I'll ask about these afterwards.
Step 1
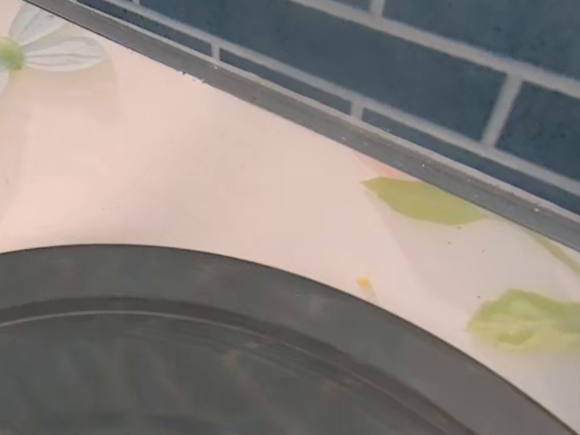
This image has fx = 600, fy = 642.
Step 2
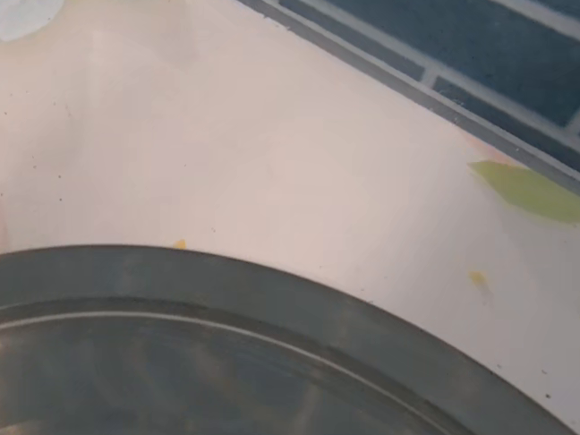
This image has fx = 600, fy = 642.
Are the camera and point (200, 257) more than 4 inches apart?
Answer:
Yes.
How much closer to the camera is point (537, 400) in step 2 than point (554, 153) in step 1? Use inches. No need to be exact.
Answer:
5 inches.
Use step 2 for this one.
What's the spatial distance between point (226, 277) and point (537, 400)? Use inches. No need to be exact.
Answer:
3 inches.
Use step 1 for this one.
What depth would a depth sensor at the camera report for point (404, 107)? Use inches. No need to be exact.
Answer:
13 inches.
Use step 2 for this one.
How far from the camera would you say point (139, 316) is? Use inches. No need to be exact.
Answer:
6 inches.
